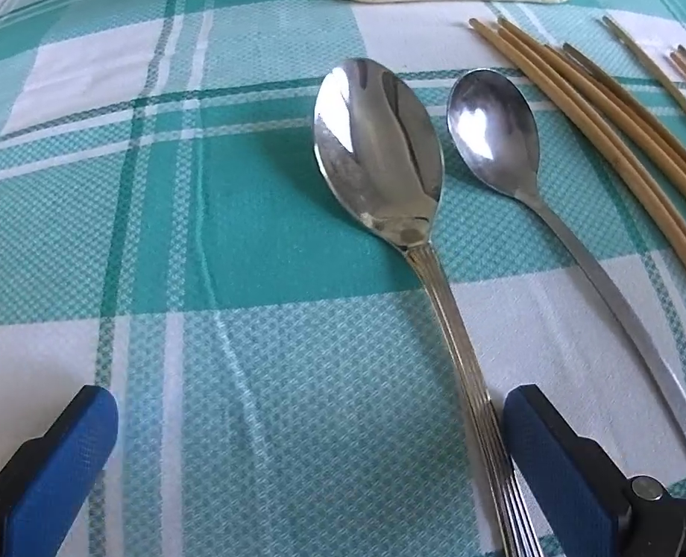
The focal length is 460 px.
Report the depth difference of pixel x=361, y=21 with respect to pixel x=4, y=300.
(A) 4 cm
(B) 7 cm
(C) 3 cm
=> B
Is pixel x=253, y=556 farther from the camera than pixel x=437, y=353, or is it the other way around?
(A) pixel x=437, y=353
(B) pixel x=253, y=556
=> A
What's the distance from my viewpoint to pixel x=452, y=548?
(A) 4 cm
(B) 3 cm
(C) 10 cm
(D) 6 cm
=> C
